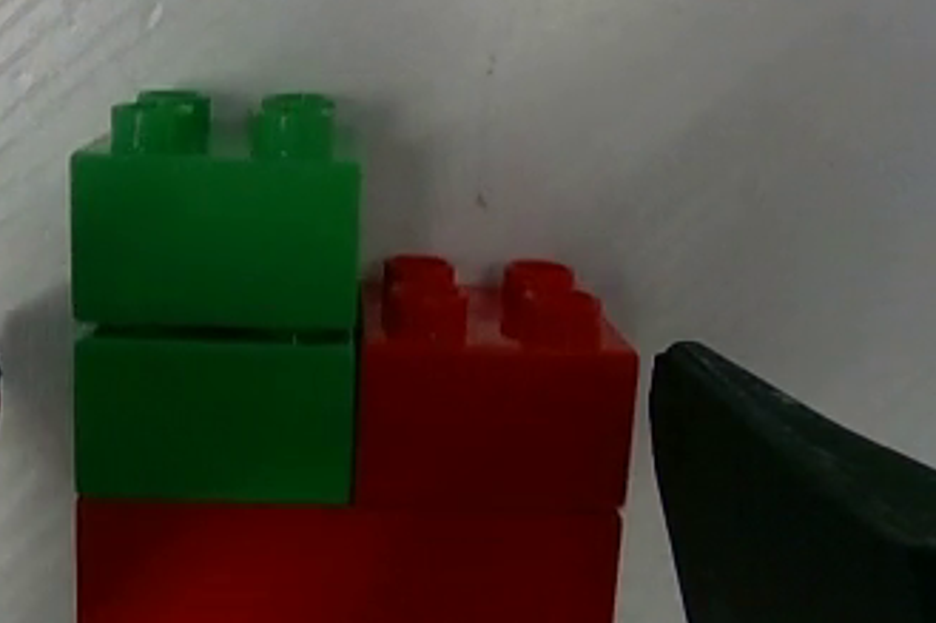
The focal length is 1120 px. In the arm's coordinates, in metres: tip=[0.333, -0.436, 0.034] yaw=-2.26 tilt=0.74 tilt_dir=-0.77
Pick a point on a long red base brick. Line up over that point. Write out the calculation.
Long red base brick: pixel (192, 576)
Going straight down, the gripper lands at: (314, 362)
Offset right in the picture ≈ -0.015 m
Offset up in the picture ≈ -0.019 m
Picture right, in the arm's axes = (cos(yaw), sin(yaw)) = (cos(-2.26), sin(-2.26)) = (-0.636, -0.772)
Picture up, in the arm's axes = (-sin(yaw), cos(yaw)) = (0.772, -0.636)
Move = offset right · picture right + offset up · picture up = -0.015 · (-0.636, -0.772) + (-0.019) · (0.772, -0.636) = (-0.005, 0.024) m
Target = tip + move = (0.333, -0.436) + (-0.005, 0.024) = (0.328, -0.412) m
Distance to move = √((-0.005)² + 0.024²) = 0.025 m
Lined up to begin with (within 0.02 m)? 0.025 ≥ 0.02, so no
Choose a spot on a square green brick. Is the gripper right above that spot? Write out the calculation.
Square green brick: pixel (243, 419)
Going straight down, the gripper lands at: (314, 362)
Offset right in the picture ≈ -0.009 m
Offset up in the picture ≈ -0.001 m
Picture right, in the arm's axes = (cos(yaw), sin(yaw)) = (cos(-2.26), sin(-2.26)) = (-0.636, -0.772)
Picture up, in the arm's axes = (-sin(yaw), cos(yaw)) = (0.772, -0.636)
Move = offset right · picture right + offset up · picture up = -0.009 · (-0.636, -0.772) + (-0.001) · (0.772, -0.636) = (0.005, 0.008) m
Target = tip + move = (0.333, -0.436) + (0.005, 0.008) = (0.338, -0.428) m
Distance to move = √(0.005² + 0.008²) = 0.009 m
Lined up (within 0.02 m)? 0.009 < 0.02, so yes
